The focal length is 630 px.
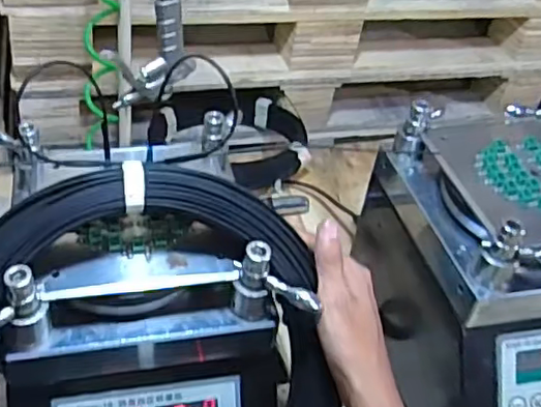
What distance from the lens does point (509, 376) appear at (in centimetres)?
61.6

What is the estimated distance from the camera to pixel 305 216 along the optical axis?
0.96 meters

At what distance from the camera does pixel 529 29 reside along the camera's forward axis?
1.16m

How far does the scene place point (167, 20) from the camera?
59.9 centimetres

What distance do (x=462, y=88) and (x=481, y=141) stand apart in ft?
2.64

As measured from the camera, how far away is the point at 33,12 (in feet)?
2.92

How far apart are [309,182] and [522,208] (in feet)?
1.43

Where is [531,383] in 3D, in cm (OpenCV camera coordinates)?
(24.1, 16.5, 62.4)

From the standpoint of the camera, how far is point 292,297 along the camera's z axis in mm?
493

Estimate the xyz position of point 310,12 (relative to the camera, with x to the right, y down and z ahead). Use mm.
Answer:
(64, -313, 1010)

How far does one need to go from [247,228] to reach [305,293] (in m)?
0.07

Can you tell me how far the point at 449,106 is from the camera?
4.255 ft

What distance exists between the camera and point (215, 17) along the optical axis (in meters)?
0.96

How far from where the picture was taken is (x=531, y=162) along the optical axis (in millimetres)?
650

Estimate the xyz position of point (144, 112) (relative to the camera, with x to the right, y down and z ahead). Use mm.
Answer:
(-220, -159, 1057)
